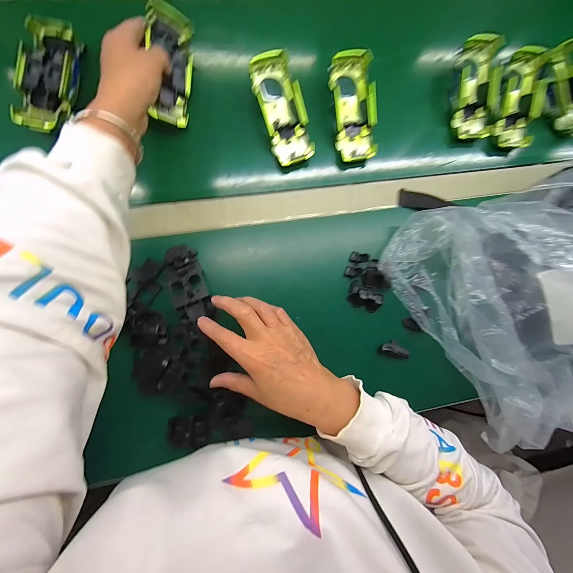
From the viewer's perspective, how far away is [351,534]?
0.18m

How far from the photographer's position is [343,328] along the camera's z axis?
35.6cm

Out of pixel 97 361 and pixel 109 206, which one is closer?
pixel 97 361

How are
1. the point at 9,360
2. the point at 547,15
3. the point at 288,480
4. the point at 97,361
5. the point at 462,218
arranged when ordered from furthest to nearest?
1. the point at 547,15
2. the point at 462,218
3. the point at 288,480
4. the point at 97,361
5. the point at 9,360

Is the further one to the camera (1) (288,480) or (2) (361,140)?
(2) (361,140)

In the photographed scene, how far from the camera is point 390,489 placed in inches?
9.81

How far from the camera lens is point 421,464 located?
25.0 centimetres

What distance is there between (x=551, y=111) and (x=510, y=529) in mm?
586

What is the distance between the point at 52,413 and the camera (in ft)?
0.48

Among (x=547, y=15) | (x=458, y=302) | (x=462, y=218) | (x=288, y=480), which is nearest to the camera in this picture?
(x=288, y=480)

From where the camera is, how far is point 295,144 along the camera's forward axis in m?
0.36

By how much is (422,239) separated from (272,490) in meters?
0.34

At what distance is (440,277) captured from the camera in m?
0.36

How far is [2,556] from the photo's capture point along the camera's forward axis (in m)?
0.11

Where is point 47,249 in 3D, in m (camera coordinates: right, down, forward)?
(-0.173, -0.026, 0.177)

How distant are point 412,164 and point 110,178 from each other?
402mm

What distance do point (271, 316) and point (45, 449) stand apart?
0.19 metres

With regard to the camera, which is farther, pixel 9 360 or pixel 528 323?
pixel 528 323

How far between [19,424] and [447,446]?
1.182 ft

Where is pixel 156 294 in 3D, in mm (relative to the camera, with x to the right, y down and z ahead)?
(-169, 11, 318)

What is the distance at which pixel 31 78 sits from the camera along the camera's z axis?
0.979ft

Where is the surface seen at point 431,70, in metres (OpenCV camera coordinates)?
(0.234, -0.349, 0.395)

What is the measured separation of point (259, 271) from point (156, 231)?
14.6cm
